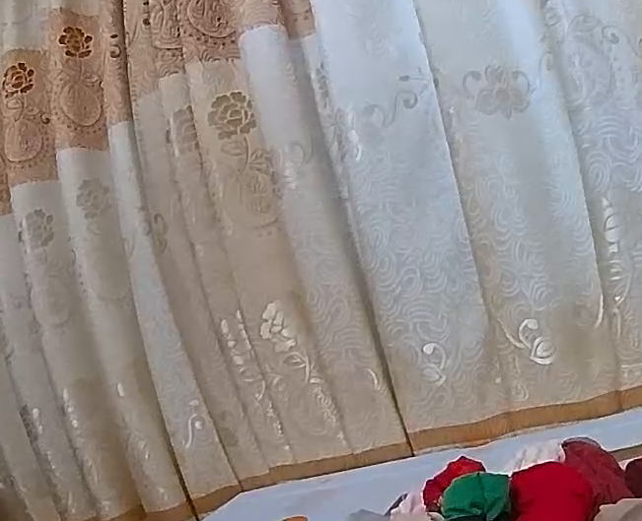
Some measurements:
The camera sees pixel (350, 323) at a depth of 89.1 centimetres.
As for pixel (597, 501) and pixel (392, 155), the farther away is pixel (392, 155).
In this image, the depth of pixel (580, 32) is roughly 70.6 centimetres.
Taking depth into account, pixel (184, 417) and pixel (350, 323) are 36.7 centimetres apart.
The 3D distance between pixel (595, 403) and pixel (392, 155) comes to 44.9 centimetres.
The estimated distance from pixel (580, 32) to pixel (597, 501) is 59.2 centimetres.
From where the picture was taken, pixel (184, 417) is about 103.4 centimetres away.
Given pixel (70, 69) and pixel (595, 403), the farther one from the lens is pixel (70, 69).
